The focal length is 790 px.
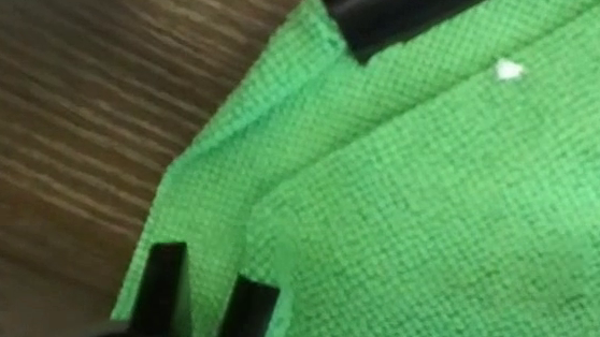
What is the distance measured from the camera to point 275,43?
0.574ft

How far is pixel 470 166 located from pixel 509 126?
1.2 centimetres

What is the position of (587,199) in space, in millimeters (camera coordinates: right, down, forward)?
(65, 7, 181)

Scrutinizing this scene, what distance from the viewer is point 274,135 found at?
180 mm

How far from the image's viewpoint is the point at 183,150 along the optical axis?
0.186m

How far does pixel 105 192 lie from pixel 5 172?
24 millimetres

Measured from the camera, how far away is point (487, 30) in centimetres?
17.8

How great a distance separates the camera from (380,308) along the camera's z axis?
18.2 cm

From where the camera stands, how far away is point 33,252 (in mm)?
190

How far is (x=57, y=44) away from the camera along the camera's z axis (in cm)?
18.2

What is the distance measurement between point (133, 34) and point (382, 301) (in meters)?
0.084

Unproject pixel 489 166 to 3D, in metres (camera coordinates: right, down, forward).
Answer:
(0.043, 0.000, 0.180)

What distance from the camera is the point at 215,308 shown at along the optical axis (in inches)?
7.06

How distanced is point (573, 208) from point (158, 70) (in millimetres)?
101

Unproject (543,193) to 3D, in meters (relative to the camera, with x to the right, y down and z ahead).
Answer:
(0.055, 0.006, 0.181)

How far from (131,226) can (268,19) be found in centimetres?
5.9

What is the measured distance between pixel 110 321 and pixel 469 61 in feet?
0.323

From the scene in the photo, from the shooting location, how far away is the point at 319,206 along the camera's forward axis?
0.179 meters
